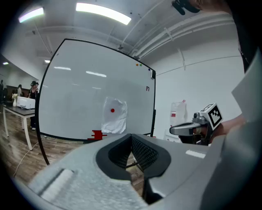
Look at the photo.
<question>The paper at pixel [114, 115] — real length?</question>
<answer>29.9 centimeters</answer>
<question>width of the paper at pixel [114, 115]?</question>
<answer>20.8 centimeters</answer>
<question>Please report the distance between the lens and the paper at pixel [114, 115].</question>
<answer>52.8 centimeters</answer>
